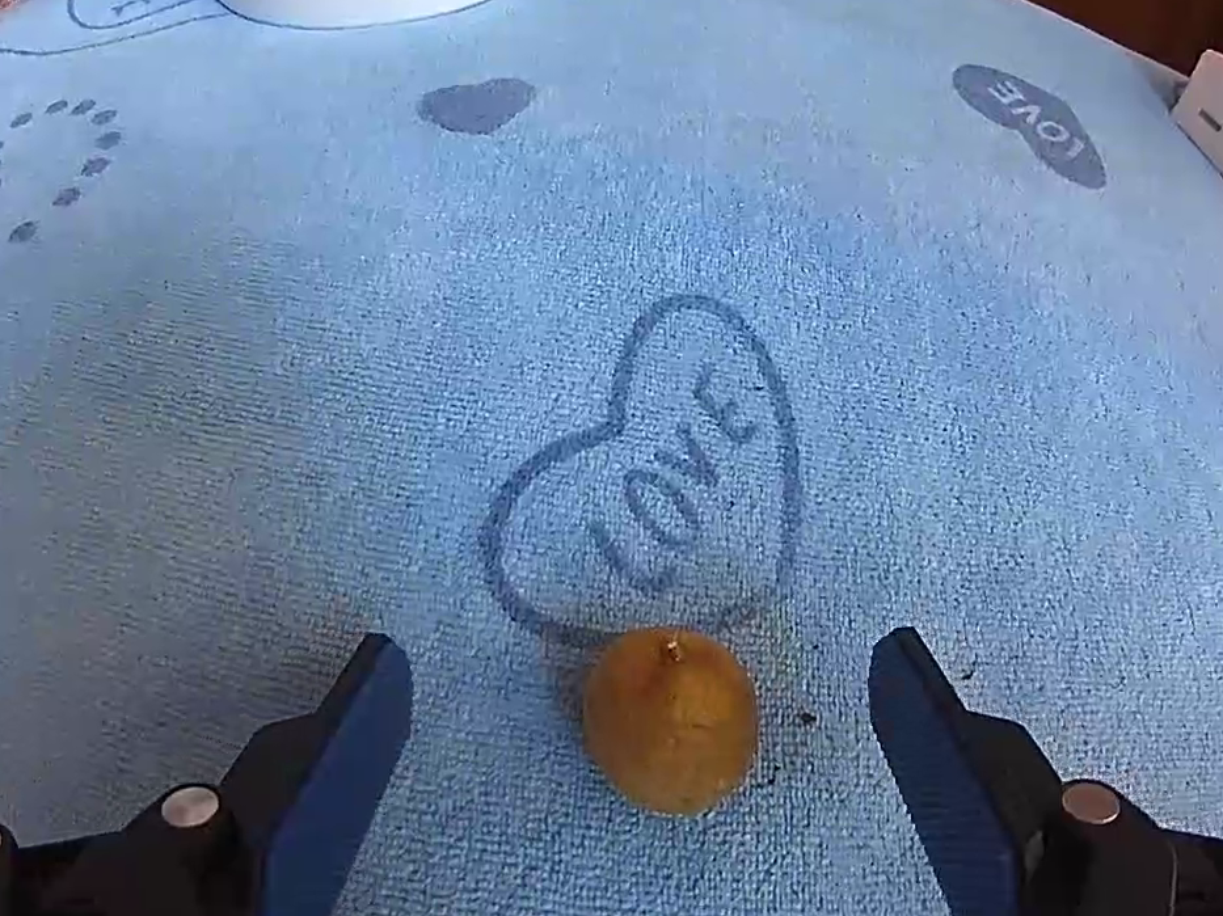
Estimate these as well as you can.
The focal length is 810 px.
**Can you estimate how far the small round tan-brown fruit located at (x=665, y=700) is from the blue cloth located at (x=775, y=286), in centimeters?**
11.2 cm

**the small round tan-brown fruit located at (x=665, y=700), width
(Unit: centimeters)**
2.5 cm

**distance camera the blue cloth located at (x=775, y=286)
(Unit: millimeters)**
189 mm

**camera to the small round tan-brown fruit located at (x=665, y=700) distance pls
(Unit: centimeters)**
10.8 cm

